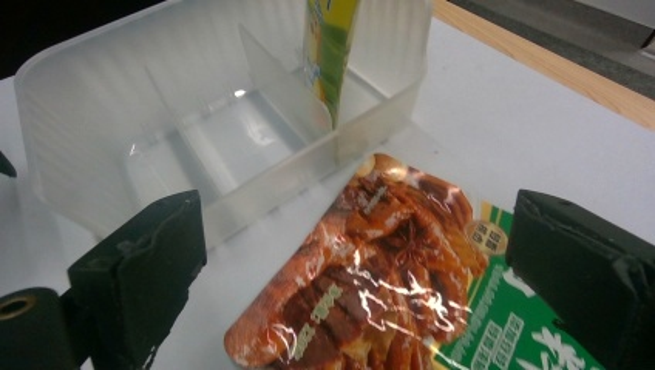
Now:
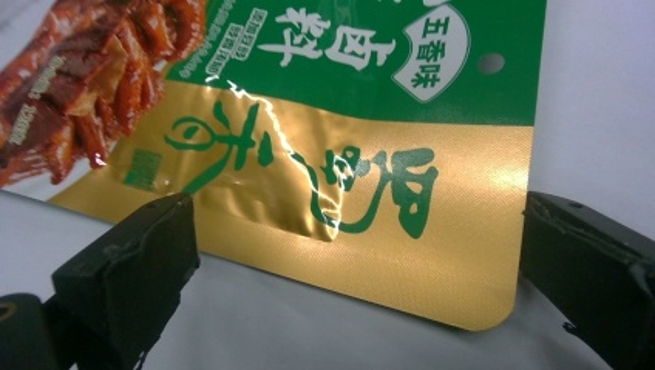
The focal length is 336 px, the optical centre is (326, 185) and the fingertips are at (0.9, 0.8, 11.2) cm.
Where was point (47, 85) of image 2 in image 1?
[326, 313]
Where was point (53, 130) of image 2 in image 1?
[326, 359]
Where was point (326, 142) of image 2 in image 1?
out of view
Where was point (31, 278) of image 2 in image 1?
out of view
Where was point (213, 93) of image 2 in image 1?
out of view
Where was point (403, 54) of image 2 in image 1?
out of view
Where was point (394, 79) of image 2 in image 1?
out of view
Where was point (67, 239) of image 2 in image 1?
out of view
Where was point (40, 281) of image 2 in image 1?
out of view
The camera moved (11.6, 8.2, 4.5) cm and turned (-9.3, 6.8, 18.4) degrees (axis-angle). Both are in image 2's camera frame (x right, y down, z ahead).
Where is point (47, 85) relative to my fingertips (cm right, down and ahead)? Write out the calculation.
In image 1: (326, 313)
Lens distortion: small
With the camera's turn undone = (326, 313) rotated by (9.3, -6.8, -18.4) degrees = (318, 255)
Shift in x = 318 − 47 = 271 px
Pixels from centre = 318 − 326 = -8 px
Depth = (focal length × move right − pixels from centre × move ahead) / shift = (336 × 11.6 − (-8) × 4.5) / 271 = (3897.6 − (-36)) / 271 = 3933.6 / 271 = 14.5 cm
Right of the camera ≈ -12.2 cm
Down from the camera ≈ -4.4 cm
Offset = (right, down, depth) − fingertips = (-12.2, -4.4, 14.5) − (0.9, 0.8, 11.2) = (-13.1, -5.2, 3.3) cm
Between the fingers? no
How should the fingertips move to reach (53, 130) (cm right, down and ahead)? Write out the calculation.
In image 1: (326, 359)
Lens distortion: small
With the camera's turn undone = (326, 359) rotated by (9.3, -6.8, -18.4) degrees = (331, 293)
Shift in x = 331 − 53 = 278 px
Pixels from centre = 331 − 326 = 5 px
Depth = (focal length × move right − pixels from centre × move ahead) / shift = (336 × 11.6 − 5 × 4.5) / 278 = (3897.6 − 22.5) / 278 = 3875.1 / 278 = 13.9 cm
Right of the camera = (x − centre x) × depth / focal length = (53 − 326) × 13.9 / 336 = -11.3 cm
Down from the camera = (y − centre y) × depth / focal length = (130 − 185) × 13.9 / 336 = -2.3 cm
Offset = (right, down, depth) − fingertips = (-11.3, -2.3, 13.9) − (0.9, 0.8, 11.2) = (-12.2, -3.1, 2.7) cm
Between the fingers? no
